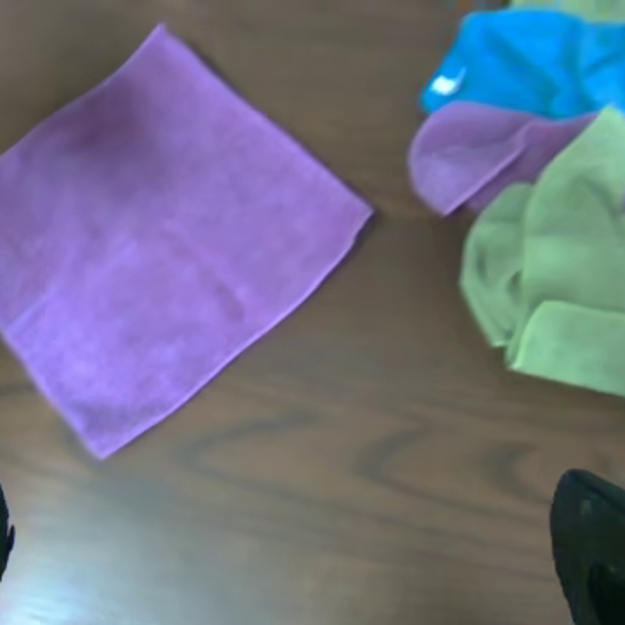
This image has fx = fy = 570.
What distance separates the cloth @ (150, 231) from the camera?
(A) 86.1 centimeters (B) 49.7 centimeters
B
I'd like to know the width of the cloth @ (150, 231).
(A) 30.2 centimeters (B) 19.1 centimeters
A
